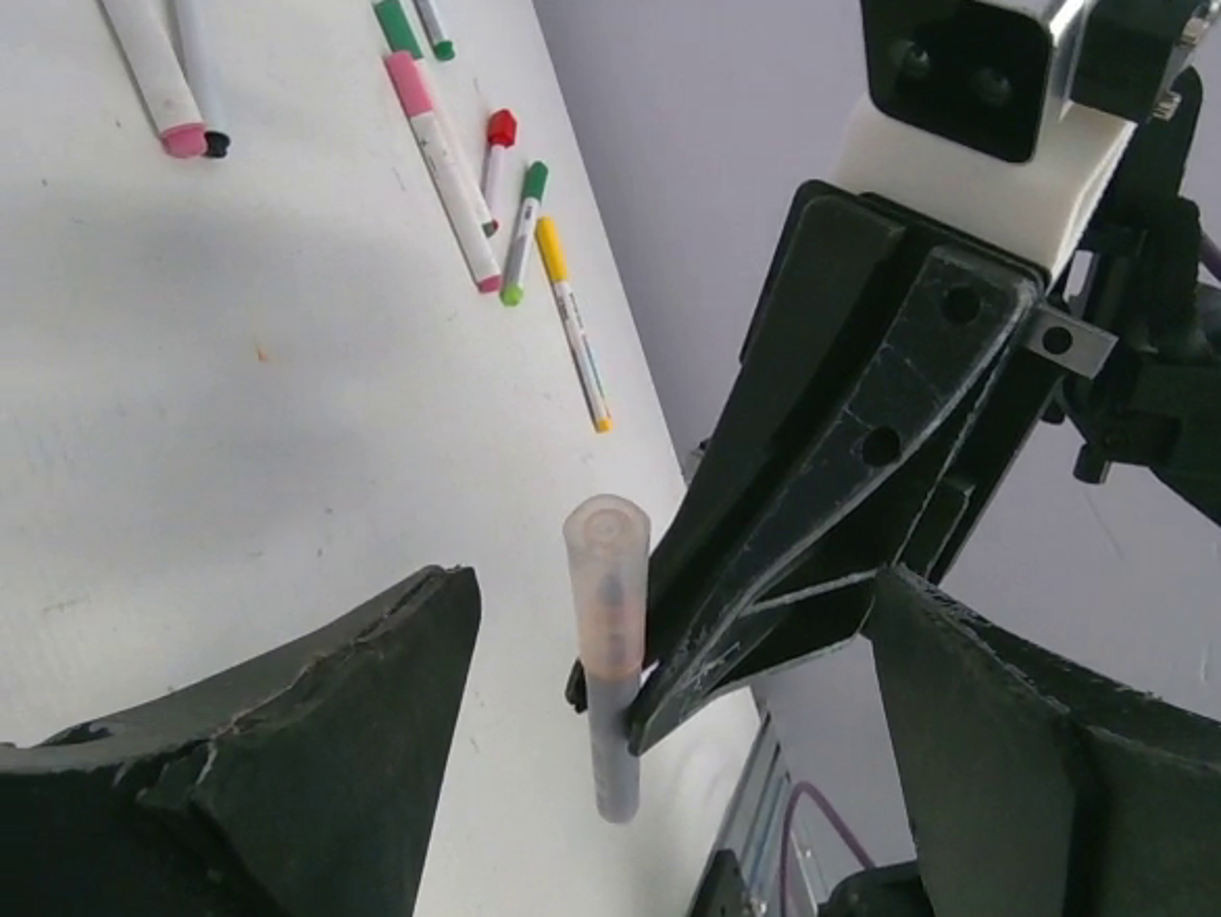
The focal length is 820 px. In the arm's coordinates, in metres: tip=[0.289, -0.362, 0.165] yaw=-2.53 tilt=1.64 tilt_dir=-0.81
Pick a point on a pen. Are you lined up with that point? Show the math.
Pen: pixel (549, 236)
Going straight down, the gripper lands at: (649, 587)
Error right in the picture ≈ 0.065 m (as if seen from straight overhead; perspective puts the point's pixel left of the landing spot)
Error up in the picture ≈ 0.388 m
Picture right, in the arm's axes = (cos(yaw), sin(yaw)) = (cos(-2.53), sin(-2.53)) = (-0.819, -0.574)
Picture up, in the arm's axes = (-sin(yaw), cos(yaw)) = (0.574, -0.819)
Move = error right × picture right + error up × picture up = 0.065 × (-0.819, -0.574) + 0.388 × (0.574, -0.819) = (0.169, -0.355) m
New position = tip + move = (0.289, -0.362) + (0.169, -0.355) = (0.458, -0.717) m
Length of the move = √(0.169² + (-0.355)²) = 0.393 m
Lined up (within 0.02 m)? 0.393 ≥ 0.02, so no
